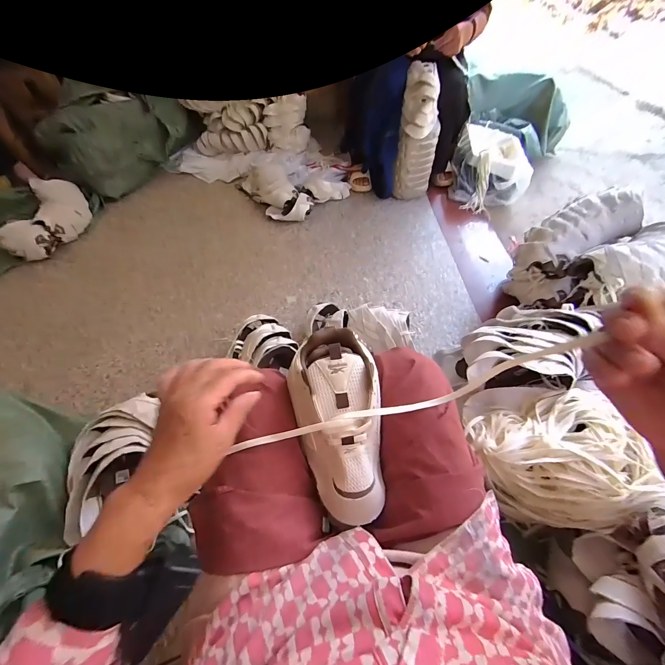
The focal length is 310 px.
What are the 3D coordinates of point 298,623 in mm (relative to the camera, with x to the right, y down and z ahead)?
(-29, 248, 262)

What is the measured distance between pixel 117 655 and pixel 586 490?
64.6 centimetres

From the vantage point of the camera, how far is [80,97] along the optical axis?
1.312 m

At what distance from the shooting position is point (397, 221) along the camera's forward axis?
1.330m

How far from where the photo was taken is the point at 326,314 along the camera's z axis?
3.090 ft

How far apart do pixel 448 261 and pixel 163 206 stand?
1.261 meters

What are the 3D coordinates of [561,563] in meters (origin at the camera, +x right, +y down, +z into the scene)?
(0.444, 0.448, 0.597)

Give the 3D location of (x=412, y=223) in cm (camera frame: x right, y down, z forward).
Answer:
(35.0, -47.5, 133.9)

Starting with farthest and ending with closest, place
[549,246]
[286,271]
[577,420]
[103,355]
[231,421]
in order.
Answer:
[286,271]
[103,355]
[549,246]
[577,420]
[231,421]

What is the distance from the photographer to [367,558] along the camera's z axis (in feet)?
1.018

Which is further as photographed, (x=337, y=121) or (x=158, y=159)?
(x=337, y=121)

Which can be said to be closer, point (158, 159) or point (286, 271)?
point (286, 271)

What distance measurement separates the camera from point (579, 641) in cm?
55.8

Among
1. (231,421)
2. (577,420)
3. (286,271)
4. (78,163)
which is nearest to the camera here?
(231,421)

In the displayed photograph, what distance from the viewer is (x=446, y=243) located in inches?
49.21

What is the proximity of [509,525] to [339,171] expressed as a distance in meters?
1.495

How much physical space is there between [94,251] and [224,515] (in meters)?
1.321

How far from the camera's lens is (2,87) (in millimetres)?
1387

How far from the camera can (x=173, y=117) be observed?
1457 millimetres

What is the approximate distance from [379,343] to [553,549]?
22.10 inches

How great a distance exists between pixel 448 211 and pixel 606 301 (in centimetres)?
79.7

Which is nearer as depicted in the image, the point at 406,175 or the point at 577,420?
the point at 577,420

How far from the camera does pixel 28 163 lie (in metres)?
1.363
